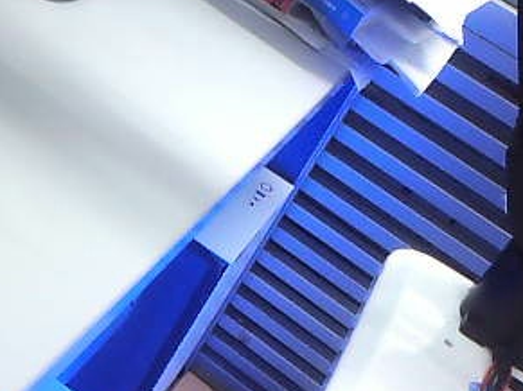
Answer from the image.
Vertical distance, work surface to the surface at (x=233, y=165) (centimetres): 0.0
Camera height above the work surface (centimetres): 29.7
